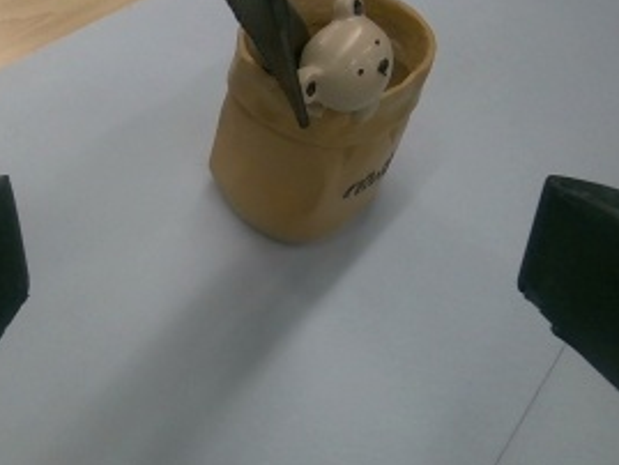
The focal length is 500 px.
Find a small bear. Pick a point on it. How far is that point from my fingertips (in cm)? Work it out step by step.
Where the fingertips would meet: pixel (263, 218), depth ≈ 10.8 cm
Small bear: pixel (346, 65), depth ≈ 14.1 cm
Forward = object depth − fingertip depth = 14.1 − 10.8 = 3.3 cm
Right of the fingertips ≈ 2.5 cm
Down from the fingertips ≈ -4.5 cm
Total distance = √(forward² + right² + down²) = √(3.3² + 2.5² + (-4.5)²) = 6.1 cm
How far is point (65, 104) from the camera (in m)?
0.261
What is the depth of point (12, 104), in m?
0.258
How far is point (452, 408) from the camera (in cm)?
18.9
